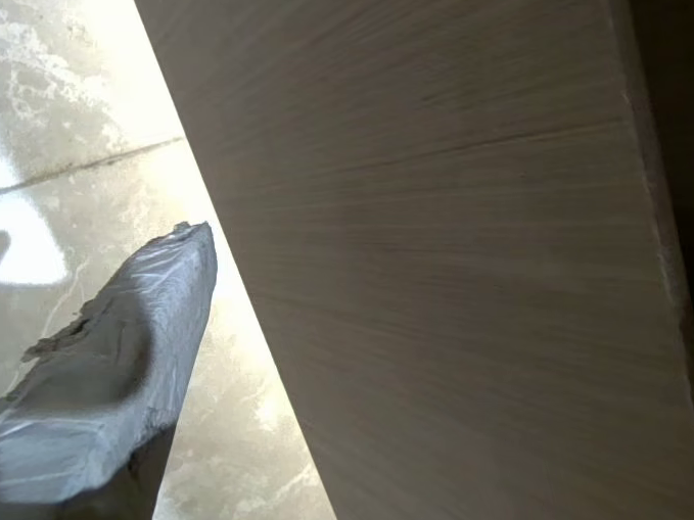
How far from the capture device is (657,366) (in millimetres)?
118

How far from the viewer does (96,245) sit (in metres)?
0.526

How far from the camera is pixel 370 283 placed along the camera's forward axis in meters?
0.197

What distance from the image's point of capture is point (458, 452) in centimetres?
18.9

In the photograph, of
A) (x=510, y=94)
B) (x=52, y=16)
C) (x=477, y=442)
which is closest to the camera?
(x=510, y=94)

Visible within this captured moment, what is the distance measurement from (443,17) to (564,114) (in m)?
0.034

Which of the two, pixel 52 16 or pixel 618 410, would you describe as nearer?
pixel 618 410

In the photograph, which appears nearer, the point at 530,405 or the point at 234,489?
the point at 530,405

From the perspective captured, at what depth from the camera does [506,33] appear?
0.121 m

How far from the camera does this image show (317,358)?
253 millimetres

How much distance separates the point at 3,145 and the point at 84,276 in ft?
0.352

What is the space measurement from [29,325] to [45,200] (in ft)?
0.303

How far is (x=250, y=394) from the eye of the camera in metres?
0.580

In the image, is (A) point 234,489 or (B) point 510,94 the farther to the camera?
(A) point 234,489

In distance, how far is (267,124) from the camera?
0.711ft

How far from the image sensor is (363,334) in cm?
21.3

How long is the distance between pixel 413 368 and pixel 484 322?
0.043m

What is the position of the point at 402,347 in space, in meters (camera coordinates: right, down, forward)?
(0.016, 0.026, 0.194)

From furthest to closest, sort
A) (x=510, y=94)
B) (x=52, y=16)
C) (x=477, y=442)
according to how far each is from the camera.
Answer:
(x=52, y=16), (x=477, y=442), (x=510, y=94)

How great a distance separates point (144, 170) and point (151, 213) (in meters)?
0.034

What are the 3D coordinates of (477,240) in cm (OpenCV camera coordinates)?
(3.0, -0.4, 14.8)

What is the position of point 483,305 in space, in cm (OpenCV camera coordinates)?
(3.2, 1.1, 15.4)

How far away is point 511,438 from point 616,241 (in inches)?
2.68
